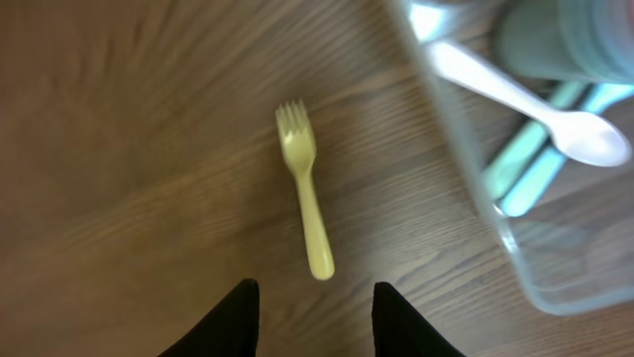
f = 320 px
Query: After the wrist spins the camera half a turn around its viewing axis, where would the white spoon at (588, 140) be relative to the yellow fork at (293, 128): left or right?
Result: left
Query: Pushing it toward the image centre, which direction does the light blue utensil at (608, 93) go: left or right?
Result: left
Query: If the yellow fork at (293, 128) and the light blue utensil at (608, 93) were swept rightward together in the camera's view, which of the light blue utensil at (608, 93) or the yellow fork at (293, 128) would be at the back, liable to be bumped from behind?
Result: the yellow fork
